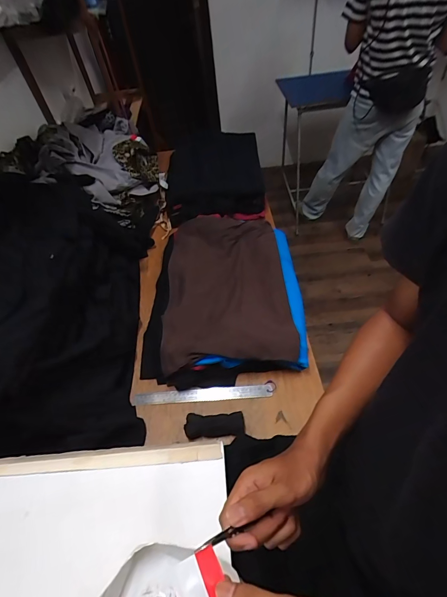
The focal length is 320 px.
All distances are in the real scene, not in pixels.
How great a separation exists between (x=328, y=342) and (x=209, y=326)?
1.077 meters

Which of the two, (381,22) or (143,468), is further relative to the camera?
(381,22)

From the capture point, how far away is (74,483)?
50.7 cm

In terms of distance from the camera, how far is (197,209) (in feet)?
3.753

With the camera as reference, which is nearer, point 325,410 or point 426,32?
point 325,410

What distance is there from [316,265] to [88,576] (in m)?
1.907

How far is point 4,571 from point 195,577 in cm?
26.8

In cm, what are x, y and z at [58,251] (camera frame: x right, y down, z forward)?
(-35.1, -10.0, 68.8)

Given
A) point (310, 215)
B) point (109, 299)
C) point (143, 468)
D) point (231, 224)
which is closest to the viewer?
point (143, 468)

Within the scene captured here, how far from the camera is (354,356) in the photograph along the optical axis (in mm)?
442

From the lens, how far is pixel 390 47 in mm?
1392

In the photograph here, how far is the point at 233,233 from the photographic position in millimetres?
1021

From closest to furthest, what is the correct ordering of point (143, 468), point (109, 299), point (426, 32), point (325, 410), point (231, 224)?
point (325, 410) < point (143, 468) < point (109, 299) < point (231, 224) < point (426, 32)

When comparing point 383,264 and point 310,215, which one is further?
point 310,215

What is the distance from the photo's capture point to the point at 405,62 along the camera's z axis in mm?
1450

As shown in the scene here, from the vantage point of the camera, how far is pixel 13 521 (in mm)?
482

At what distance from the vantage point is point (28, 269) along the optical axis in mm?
637

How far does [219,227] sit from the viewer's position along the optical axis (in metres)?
1.034

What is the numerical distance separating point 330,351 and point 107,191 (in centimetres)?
126.8

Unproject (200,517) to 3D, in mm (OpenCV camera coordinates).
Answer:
(-34, 323, 476)

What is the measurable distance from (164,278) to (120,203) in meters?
0.321

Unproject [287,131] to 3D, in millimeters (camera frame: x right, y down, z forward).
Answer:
(465, -1209, 2336)

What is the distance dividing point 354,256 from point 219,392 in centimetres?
167.6
